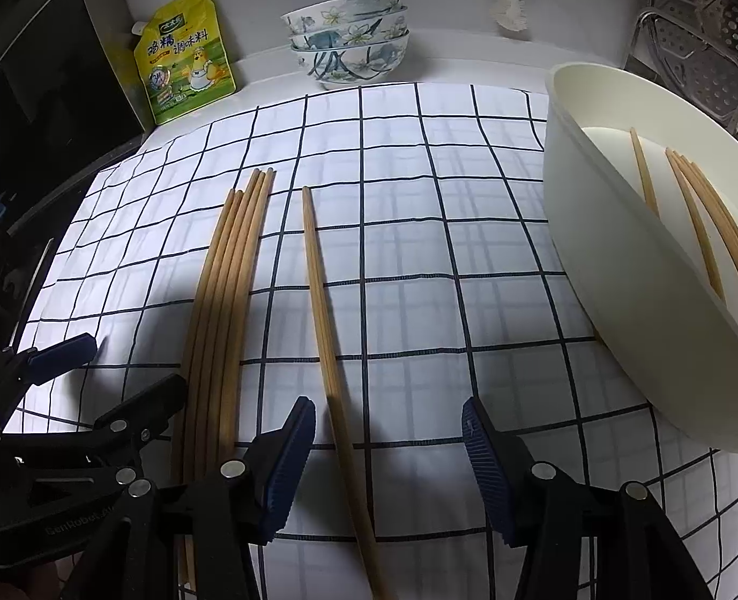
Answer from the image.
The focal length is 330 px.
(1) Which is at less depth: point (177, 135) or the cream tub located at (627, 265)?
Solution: Should be the cream tub located at (627, 265).
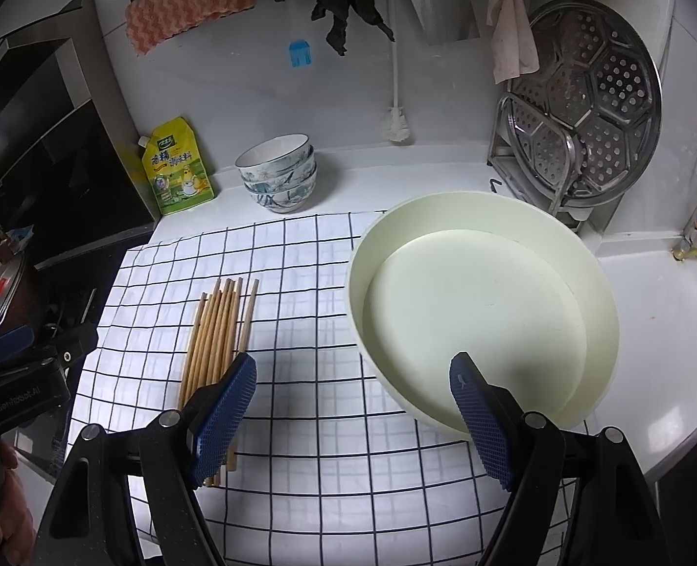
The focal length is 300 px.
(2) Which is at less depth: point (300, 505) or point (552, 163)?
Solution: Should be point (300, 505).
